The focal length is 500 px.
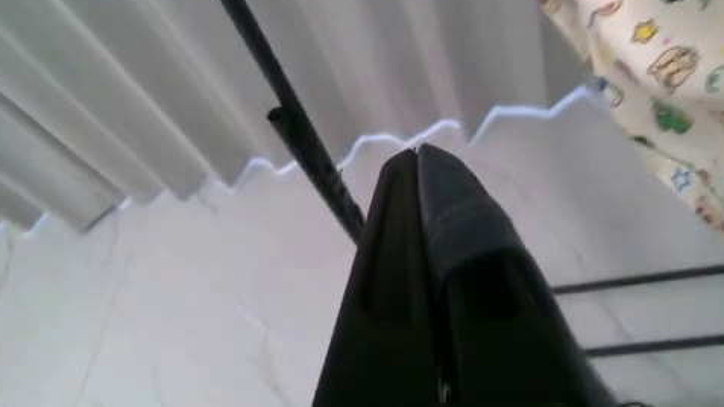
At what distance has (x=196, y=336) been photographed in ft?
4.355

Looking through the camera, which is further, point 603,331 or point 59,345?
point 59,345

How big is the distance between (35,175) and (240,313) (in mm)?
872

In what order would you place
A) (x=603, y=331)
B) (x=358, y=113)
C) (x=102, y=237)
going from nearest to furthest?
(x=603, y=331) → (x=358, y=113) → (x=102, y=237)

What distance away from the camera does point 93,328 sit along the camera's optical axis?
145.3cm

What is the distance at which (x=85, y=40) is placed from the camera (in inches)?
48.14

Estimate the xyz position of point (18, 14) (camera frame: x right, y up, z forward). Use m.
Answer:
(-0.815, 0.451, 1.165)

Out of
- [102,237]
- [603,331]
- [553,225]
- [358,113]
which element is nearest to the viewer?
[603,331]

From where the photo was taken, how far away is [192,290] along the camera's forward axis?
1.418 meters

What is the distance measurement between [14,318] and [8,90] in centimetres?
71.4

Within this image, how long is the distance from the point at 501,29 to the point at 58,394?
4.924ft

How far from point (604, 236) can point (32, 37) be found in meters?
1.454

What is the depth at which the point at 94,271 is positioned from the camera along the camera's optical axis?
158.1 centimetres

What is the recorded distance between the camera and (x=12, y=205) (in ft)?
5.652

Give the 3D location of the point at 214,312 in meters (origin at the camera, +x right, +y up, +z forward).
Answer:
(-0.393, -0.290, 1.353)

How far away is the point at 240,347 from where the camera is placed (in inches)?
49.85

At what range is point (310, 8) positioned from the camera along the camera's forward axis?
115.8 centimetres

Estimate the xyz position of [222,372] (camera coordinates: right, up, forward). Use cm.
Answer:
(-34.1, -41.4, 124.1)

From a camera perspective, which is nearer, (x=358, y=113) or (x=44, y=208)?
(x=358, y=113)

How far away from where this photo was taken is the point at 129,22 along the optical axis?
1198 mm

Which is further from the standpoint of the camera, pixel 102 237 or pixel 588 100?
pixel 102 237

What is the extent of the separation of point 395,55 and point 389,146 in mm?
313

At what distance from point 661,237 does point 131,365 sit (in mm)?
1346
